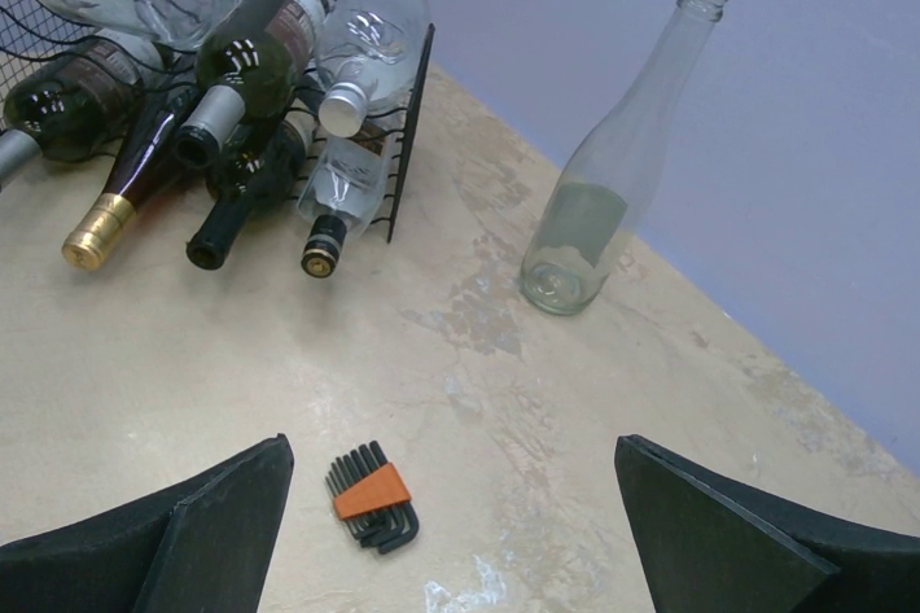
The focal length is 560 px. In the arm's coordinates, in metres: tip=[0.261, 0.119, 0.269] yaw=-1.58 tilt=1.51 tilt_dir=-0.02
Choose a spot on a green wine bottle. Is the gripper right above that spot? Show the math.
Green wine bottle: pixel (255, 49)
Spot straight below the gripper: below the picture
Gap right in the picture: about -0.140 m
Gap up in the picture: about 0.372 m
Picture right, in the arm's axes = (cos(yaw), sin(yaw)) = (cos(-1.58), sin(-1.58)) = (-0.009, -1.000)
Picture up, in the arm's axes = (-sin(yaw), cos(yaw)) = (1.000, -0.009)
Move = gap right * picture right + gap up * picture up = -0.140 * (-0.009, -1.000) + 0.372 * (1.000, -0.009) = (0.373, 0.137) m
Target = tip + move = (0.261, 0.119) + (0.373, 0.137) = (0.634, 0.256) m
Length of the move = sqrt(0.373^2 + 0.137^2) = 0.397 m
Lined up (within 0.02 m)? 0.397 >= 0.02, so no
